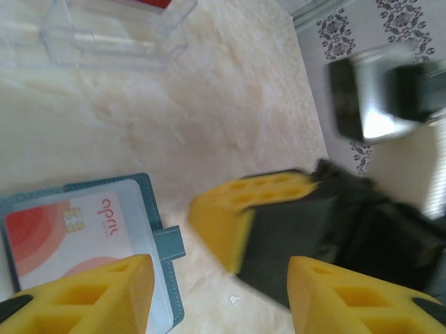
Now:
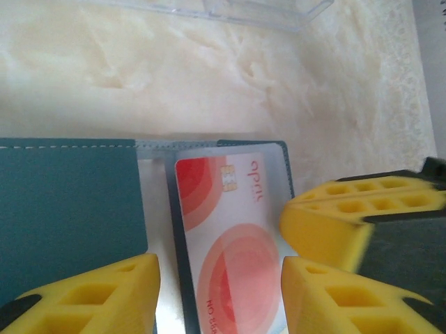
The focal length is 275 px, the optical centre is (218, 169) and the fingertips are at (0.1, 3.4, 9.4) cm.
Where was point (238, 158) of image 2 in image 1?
[85, 199]
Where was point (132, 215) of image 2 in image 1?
out of view
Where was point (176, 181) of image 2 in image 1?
[6, 233]
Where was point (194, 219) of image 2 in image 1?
[31, 263]
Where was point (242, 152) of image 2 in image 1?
[89, 194]
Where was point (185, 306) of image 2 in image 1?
out of view
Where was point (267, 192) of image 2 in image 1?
[123, 224]
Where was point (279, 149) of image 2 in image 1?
[136, 184]
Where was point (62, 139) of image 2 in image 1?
out of view
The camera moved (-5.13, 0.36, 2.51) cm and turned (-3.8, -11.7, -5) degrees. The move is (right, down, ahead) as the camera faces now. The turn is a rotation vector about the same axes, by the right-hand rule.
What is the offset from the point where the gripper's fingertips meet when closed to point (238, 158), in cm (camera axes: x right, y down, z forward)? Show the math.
In image 1: (85, 199)
Lens distortion: small
Without the rotation = (85, 199) rotated by (3.8, 11.7, 5) degrees = (148, 171)
Shift in x = 148 - 238 = -90 px
Pixels from centre = 148 - 218 = -70 px
Depth = (focal length * move right - pixels from centre * move ahead) / shift = (275 * (-5.13) - (-70) * 2.51) / (-90) = (-1410.75 - (-175.7)) / (-90) = -1235.05 / (-90) = 13.7 cm
Right of the camera = (x - centre x) * depth / focal length = (238 - 218) * 13.7 / 275 = 1.0 cm
Down from the camera = (y - centre y) * depth / focal length = (158 - 169) * 13.7 / 275 = -0.5 cm
Offset = (right, down, depth) - fingertips = (1.0, -0.5, 13.7) - (0.1, 3.4, 9.4) = (0.9, -3.9, 4.3) cm
Between the fingers? no
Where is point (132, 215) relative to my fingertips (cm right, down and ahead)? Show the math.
In image 1: out of view, so can't triangulate
Estimated depth: about 9.5 cm
Right of the camera = (x - centre x) * depth / focal length = (132 - 218) * 9.5 / 275 = -3.0 cm
Down from the camera = (y - centre y) * depth / focal length = (215 - 169) * 9.5 / 275 = 1.6 cm
Offset = (right, down, depth) - fingertips = (-3.0, 1.6, 9.5) - (0.1, 3.4, 9.4) = (-3.1, -1.8, 0.1) cm
Between the fingers? maybe
